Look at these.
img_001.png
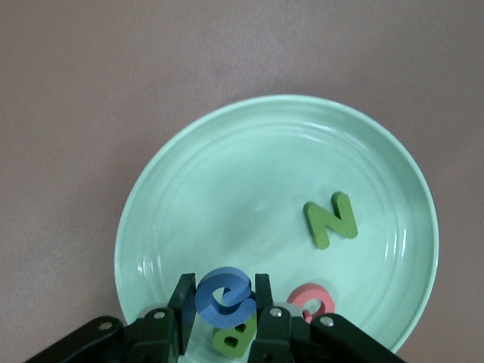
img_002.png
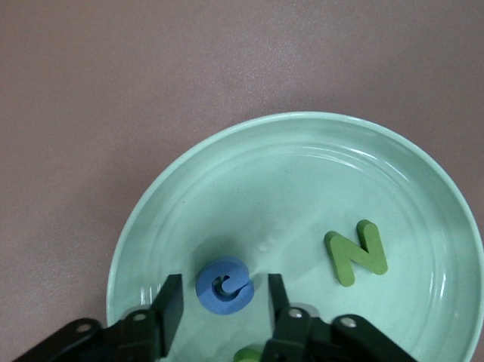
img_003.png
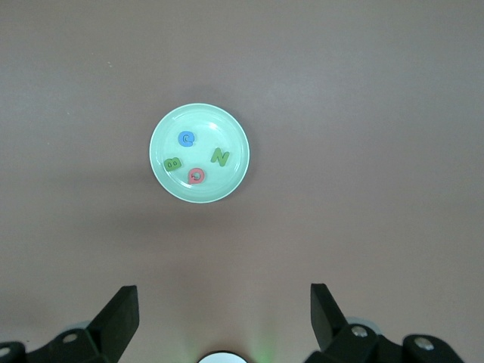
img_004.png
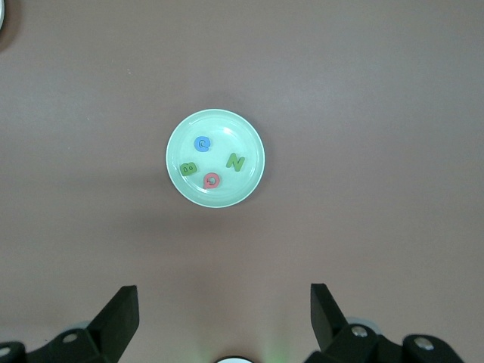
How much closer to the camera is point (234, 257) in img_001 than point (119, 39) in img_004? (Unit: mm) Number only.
378

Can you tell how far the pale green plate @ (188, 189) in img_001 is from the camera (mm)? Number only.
185

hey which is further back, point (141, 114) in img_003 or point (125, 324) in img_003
point (141, 114) in img_003

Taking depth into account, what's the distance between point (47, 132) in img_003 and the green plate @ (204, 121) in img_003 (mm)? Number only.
324

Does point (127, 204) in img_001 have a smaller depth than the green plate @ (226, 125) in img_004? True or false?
true

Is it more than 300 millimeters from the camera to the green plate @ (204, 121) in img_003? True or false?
true

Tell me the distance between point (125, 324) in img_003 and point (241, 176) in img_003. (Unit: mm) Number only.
470

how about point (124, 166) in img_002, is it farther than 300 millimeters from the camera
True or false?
false

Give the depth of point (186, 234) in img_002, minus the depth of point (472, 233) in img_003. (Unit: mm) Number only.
-485

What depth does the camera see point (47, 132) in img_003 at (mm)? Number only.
593

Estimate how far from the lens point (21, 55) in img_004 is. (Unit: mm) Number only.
586

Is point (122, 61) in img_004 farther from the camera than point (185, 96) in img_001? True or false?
true

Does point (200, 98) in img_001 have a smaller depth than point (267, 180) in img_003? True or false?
true

